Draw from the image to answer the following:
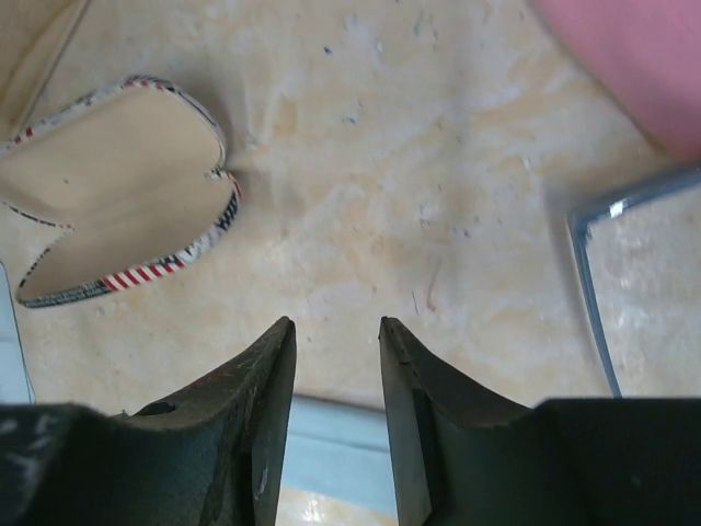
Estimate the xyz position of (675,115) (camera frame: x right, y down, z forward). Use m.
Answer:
(0.111, -0.052, 0.146)

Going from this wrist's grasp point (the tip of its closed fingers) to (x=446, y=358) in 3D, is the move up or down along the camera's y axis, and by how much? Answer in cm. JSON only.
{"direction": "down", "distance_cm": 2.6}

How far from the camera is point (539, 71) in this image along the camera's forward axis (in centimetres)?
17.5

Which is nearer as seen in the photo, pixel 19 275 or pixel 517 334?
pixel 517 334

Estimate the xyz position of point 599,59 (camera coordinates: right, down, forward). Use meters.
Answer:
(0.090, -0.074, 0.152)

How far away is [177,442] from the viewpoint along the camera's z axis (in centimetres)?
4.4

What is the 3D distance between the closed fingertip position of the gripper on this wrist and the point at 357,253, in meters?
0.077

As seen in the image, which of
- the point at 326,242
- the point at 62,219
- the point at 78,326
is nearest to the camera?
the point at 326,242

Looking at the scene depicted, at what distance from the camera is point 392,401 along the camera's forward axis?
115 mm

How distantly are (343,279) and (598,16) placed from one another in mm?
152

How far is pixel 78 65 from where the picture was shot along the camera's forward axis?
25.7 cm

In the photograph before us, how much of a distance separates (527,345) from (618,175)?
0.274 ft

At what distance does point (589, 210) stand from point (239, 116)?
0.176 m

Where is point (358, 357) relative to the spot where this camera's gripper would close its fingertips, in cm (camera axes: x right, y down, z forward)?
(0.8, 2.9, 8.5)

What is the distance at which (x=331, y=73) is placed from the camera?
0.205 metres

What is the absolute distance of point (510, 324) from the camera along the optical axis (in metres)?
0.202

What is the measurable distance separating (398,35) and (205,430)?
189mm

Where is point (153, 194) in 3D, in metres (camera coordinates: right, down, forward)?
(-0.118, -0.043, 0.257)

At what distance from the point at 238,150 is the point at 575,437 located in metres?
0.226

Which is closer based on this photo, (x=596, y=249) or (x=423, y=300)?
(x=596, y=249)

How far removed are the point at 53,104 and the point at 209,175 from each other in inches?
5.20

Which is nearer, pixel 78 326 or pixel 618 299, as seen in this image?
pixel 618 299

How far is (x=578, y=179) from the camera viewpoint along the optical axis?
7.03 inches

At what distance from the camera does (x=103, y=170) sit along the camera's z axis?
259mm

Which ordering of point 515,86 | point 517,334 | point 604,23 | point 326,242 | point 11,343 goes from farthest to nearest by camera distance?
point 11,343
point 326,242
point 517,334
point 515,86
point 604,23

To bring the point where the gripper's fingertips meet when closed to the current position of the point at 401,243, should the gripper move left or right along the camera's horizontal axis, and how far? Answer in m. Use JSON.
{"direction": "right", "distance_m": 0.029}

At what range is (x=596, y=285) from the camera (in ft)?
0.608
